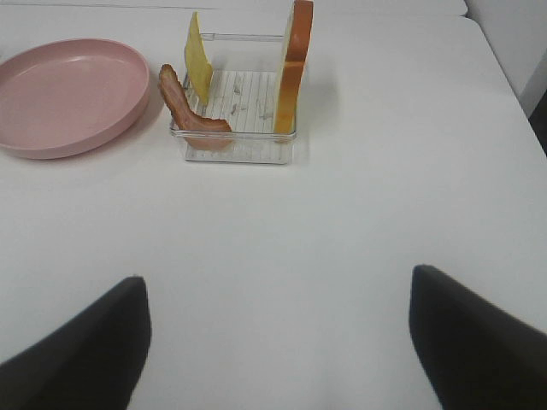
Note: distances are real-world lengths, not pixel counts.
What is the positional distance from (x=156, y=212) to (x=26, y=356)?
36.3 cm

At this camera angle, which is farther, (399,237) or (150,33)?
(150,33)

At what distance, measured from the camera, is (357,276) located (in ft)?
1.27

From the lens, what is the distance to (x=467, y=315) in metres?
0.09

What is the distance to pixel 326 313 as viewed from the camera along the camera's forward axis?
1.195 ft

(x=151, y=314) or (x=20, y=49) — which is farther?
(x=20, y=49)

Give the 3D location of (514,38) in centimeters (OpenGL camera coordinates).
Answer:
(31.5, 19.9, -56.6)

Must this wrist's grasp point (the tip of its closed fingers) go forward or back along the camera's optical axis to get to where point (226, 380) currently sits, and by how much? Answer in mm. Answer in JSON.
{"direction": "forward", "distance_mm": 210}

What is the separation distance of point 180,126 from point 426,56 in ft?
1.20

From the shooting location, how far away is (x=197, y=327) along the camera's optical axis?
357 mm

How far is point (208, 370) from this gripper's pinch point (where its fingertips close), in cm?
24.7

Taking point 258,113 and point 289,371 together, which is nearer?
point 289,371

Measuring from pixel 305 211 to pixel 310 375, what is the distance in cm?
15.8

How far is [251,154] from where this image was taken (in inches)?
18.36

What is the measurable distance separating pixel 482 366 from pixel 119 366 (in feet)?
0.25

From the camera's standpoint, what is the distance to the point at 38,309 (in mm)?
367

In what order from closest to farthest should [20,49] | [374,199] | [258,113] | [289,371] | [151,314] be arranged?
[289,371] < [151,314] < [374,199] < [258,113] < [20,49]

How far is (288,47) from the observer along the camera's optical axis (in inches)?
16.36

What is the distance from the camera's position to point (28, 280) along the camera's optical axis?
0.38 metres

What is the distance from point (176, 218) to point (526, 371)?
38.4cm

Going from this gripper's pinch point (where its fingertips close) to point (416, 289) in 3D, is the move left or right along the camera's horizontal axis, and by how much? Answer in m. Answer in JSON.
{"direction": "right", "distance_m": 0.038}

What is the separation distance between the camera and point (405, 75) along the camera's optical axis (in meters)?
0.58

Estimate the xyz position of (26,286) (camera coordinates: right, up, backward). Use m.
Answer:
(-0.218, -0.085, -0.381)

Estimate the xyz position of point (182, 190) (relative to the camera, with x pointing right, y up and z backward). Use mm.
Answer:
(-96, 0, -451)

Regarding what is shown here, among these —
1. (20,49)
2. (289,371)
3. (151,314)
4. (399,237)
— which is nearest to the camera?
(289,371)

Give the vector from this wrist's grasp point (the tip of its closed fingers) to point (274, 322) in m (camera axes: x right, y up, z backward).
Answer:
(0.001, -0.080, -0.239)

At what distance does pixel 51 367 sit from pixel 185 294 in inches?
12.24
